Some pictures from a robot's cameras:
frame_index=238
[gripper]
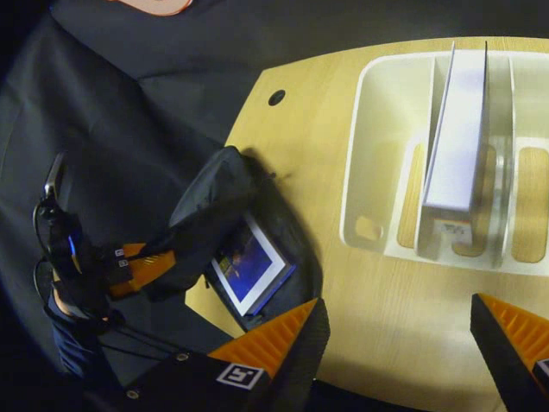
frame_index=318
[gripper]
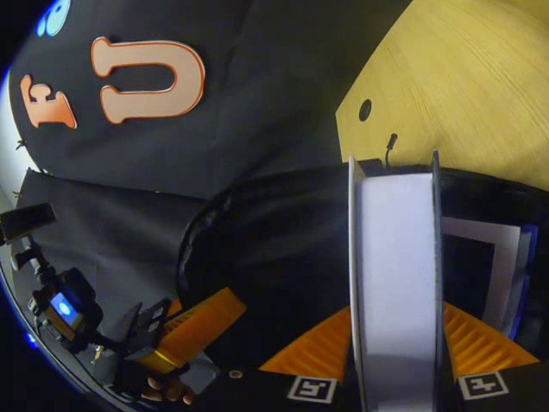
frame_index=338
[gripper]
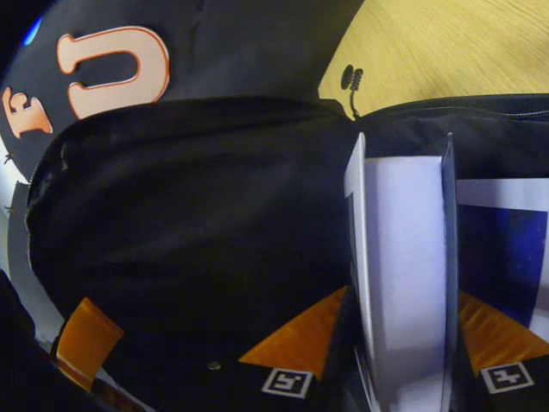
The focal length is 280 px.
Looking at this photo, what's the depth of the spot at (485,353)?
Around 61 mm.
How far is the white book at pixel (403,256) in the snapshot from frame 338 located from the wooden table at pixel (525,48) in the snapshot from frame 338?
Around 208 mm.
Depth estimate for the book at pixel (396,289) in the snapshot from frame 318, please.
Around 108 mm.
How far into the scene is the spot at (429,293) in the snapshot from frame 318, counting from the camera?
Around 100 mm.
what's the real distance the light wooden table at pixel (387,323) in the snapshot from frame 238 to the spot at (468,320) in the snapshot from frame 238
Around 115 mm.
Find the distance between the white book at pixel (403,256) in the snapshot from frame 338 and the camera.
Around 89 mm.
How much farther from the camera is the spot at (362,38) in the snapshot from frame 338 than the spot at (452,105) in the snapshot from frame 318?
109 mm.
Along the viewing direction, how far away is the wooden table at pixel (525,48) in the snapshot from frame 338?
Around 111 mm.
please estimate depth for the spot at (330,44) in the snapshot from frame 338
Around 498 mm.
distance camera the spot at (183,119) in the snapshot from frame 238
Around 954 mm.
